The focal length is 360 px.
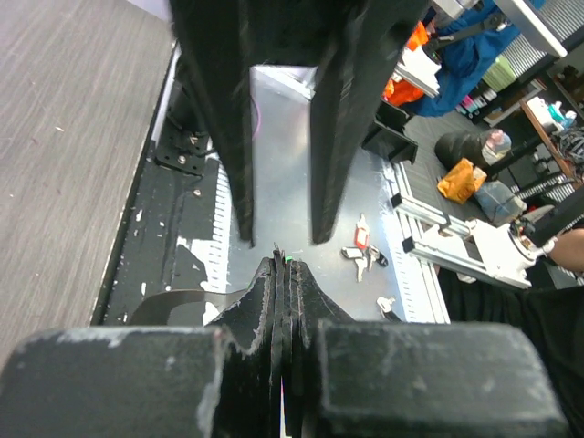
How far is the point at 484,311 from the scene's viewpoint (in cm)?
86.3

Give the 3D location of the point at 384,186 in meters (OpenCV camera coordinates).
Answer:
(0.206, -0.077, 0.805)

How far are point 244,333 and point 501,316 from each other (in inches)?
38.50

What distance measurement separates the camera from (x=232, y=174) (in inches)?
4.92

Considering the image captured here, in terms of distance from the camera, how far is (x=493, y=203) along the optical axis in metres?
3.129

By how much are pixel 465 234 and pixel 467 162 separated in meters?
2.296

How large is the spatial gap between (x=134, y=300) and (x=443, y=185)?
2.958 m

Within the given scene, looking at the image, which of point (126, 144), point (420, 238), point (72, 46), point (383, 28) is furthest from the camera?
point (420, 238)

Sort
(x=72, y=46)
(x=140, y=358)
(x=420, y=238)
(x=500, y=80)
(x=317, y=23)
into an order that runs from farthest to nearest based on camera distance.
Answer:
(x=500, y=80), (x=420, y=238), (x=72, y=46), (x=317, y=23), (x=140, y=358)

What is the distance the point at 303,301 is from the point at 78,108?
498 mm

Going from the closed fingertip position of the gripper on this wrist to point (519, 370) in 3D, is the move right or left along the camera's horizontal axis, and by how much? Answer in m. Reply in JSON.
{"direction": "right", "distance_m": 0.024}

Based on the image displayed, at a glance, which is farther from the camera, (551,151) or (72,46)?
(551,151)

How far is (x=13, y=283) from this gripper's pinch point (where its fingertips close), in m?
0.315

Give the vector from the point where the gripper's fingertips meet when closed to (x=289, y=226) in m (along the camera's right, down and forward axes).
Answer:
(-0.002, -0.009, 0.426)

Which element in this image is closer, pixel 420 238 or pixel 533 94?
pixel 420 238

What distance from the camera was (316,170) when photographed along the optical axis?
0.134 metres

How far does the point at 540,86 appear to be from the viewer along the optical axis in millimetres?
4112

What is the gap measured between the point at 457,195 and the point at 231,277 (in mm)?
2867

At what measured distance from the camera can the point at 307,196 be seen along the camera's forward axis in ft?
2.092

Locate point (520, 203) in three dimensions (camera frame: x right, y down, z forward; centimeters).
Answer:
(199.6, -14.9, 311.0)

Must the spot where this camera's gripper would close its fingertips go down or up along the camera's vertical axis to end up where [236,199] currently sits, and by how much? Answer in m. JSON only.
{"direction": "up", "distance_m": 0.026}

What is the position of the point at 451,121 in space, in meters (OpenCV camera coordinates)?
(1.818, -1.137, 4.084)

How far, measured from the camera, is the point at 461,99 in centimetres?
145.0

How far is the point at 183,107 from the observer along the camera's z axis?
0.507 meters

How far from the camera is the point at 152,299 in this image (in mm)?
390

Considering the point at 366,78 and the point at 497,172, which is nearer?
the point at 366,78

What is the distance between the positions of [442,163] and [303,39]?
343.4 cm
